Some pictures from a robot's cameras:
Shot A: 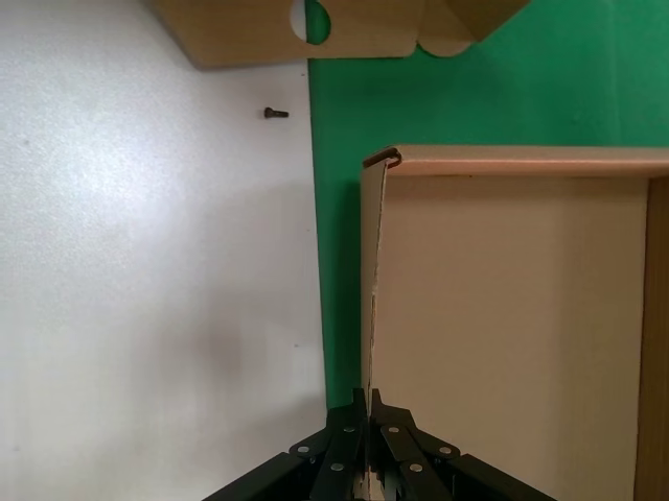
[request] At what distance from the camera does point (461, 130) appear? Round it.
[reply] 27 centimeters
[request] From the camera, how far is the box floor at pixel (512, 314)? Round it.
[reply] 24 centimeters
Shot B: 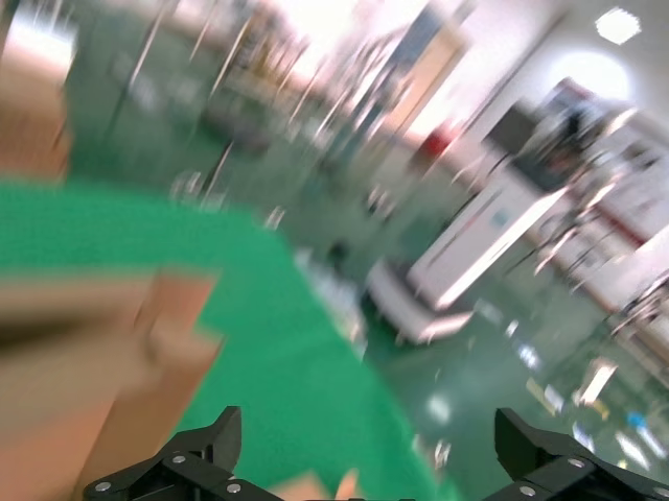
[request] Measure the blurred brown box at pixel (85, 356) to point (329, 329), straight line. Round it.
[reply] 59 centimeters
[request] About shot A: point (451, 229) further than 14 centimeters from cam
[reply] Yes
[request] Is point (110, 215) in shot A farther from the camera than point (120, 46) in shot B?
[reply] No
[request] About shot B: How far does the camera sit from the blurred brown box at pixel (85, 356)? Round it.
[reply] 23 centimeters
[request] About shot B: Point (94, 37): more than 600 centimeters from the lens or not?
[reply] No
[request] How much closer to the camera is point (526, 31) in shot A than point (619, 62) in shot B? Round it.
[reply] 533 centimeters
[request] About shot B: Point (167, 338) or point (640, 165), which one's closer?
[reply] Point (167, 338)
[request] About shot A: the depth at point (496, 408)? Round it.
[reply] 23 centimeters
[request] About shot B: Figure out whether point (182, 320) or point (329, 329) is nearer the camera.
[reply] Point (182, 320)
